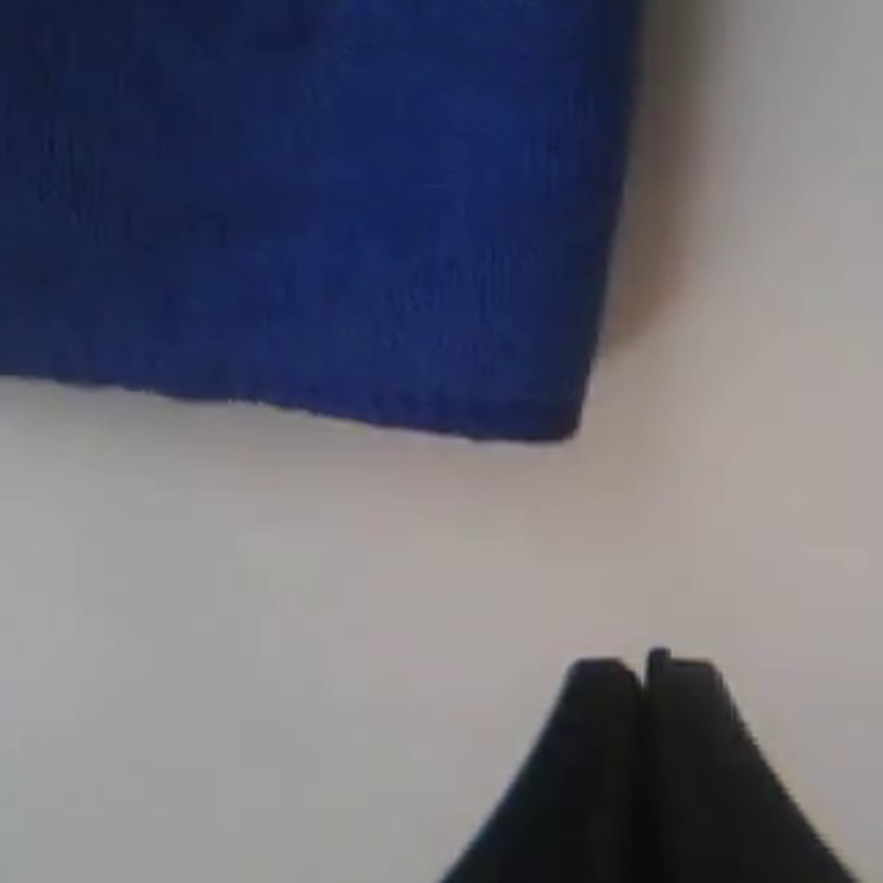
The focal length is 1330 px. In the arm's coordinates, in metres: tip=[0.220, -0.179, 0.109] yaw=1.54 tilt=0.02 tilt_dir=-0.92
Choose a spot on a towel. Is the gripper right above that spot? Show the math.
Towel: pixel (172, 101)
Spot straight below the gripper: (643, 392)
Gap right in the image ≈ -0.064 m
Gap up in the image ≈ 0.044 m
Image right, in the arm's axes = (cos(yaw), sin(yaw)) = (cos(1.54), sin(1.54)) = (0.031, 1.000)
Image up, in the arm's axes = (-sin(yaw), cos(yaw)) = (-1.000, 0.031)
Move = gap right × image right + gap up × image up = -0.064 × (0.031, 1.000) + 0.044 × (-1.000, 0.031) = (-0.046, -0.063) m
Goal = tip + move = (0.220, -0.179) + (-0.046, -0.063) = (0.174, -0.242) m
Distance to move = √((-0.046)² + (-0.063)²) = 0.078 m
Lined up (within 0.02 m)? 0.078 ≥ 0.02, so no
